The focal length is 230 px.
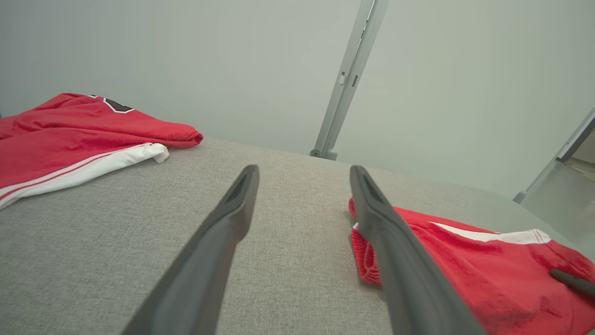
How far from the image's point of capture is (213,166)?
0.33 m

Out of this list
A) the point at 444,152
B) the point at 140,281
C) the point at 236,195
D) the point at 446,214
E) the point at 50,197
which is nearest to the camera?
the point at 236,195

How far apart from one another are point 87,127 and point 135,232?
169 mm

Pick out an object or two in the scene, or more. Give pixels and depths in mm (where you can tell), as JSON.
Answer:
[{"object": "table", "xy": [288, 224], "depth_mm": 266}, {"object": "garment", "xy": [464, 275]}]

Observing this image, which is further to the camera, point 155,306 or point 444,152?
point 444,152

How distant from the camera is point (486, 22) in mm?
641

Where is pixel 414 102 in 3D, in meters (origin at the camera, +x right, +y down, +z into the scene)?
(0.388, -0.191, 0.750)

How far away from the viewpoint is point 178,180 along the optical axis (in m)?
0.28

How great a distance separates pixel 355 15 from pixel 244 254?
2.125 ft

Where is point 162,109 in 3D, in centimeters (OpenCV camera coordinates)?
(-40.1, -15.2, 66.9)

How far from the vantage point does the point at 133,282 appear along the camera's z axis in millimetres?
174

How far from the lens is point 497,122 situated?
2.681ft

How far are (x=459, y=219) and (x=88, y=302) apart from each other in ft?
1.56

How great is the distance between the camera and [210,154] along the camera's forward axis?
1.165ft

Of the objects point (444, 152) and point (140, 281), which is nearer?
point (140, 281)

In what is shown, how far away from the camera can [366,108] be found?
74.5cm

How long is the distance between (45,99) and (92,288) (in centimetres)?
77.3

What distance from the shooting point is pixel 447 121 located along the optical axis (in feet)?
2.61
